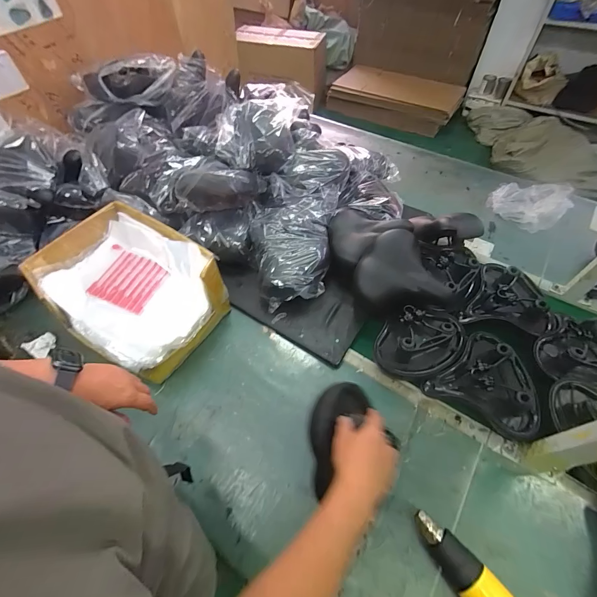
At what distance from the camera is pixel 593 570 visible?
59.7 cm

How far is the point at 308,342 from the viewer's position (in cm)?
87.9

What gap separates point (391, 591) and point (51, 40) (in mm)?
1709

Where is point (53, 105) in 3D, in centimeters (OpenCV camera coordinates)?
(-83.3, -65.8, 107.9)

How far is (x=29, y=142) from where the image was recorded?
3.227 ft

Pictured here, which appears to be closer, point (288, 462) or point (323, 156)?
point (288, 462)

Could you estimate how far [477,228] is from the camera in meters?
0.969

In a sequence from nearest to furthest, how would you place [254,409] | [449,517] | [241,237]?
[449,517], [254,409], [241,237]

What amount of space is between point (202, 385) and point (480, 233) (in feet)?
3.053

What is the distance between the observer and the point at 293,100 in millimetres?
1439

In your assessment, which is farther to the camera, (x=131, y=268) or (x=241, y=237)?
(x=241, y=237)

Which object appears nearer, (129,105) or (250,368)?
(250,368)

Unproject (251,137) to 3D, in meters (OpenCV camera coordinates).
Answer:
(-0.147, -0.507, 1.000)

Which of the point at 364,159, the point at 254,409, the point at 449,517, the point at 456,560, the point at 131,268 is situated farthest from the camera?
the point at 364,159

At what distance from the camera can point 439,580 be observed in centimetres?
59.6

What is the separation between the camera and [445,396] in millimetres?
777

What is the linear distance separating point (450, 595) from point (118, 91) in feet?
5.005

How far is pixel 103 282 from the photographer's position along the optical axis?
868 mm

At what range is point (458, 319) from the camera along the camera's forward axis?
86.7 centimetres

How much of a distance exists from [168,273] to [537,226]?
124.8 cm

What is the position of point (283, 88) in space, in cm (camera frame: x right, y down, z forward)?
(-7.3, -101.6, 153.3)

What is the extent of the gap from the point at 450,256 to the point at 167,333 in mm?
778

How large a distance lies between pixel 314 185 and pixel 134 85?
2.290ft
